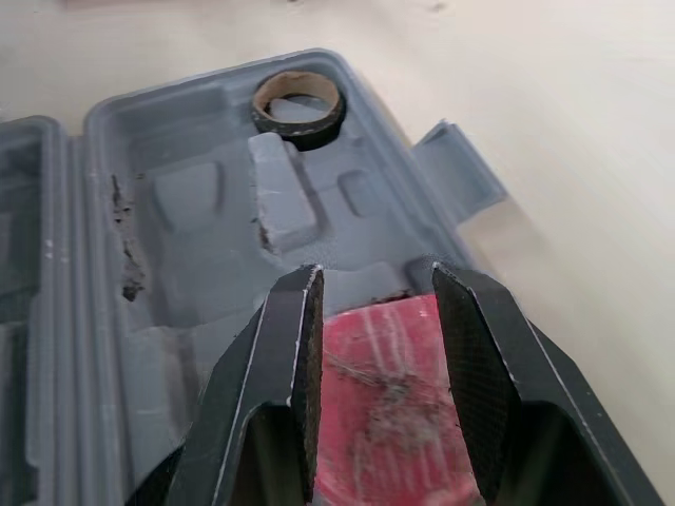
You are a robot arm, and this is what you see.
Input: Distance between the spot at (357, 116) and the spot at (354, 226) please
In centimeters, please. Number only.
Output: 5.6
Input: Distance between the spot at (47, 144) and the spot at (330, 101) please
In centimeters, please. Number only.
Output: 11.7
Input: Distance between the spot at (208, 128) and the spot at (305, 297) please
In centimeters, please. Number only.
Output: 13.9
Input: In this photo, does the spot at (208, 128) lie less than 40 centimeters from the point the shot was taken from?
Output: yes
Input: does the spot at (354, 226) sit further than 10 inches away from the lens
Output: no
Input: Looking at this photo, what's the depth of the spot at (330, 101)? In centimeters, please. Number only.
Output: 18.5
